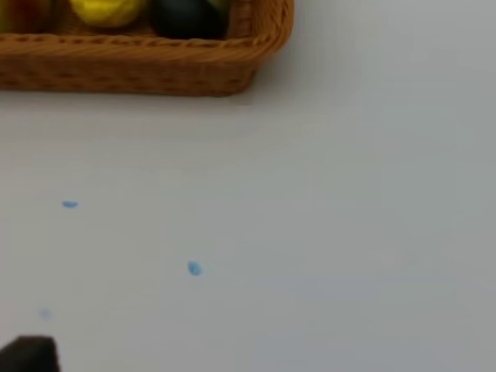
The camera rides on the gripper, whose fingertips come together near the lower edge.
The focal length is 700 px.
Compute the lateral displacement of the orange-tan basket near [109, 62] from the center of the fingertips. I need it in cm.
left: 14.5 cm
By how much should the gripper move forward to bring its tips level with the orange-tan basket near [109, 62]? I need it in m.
roughly 0.400 m
